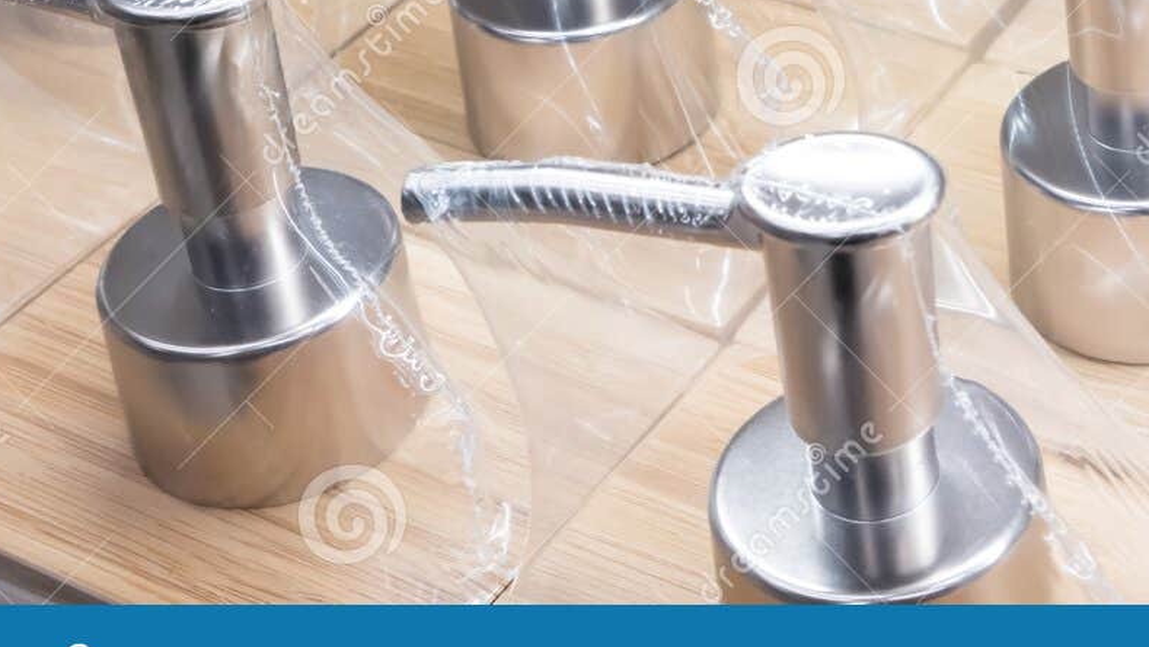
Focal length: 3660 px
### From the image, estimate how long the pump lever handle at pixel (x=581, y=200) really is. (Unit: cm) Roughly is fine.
approximately 4 centimeters

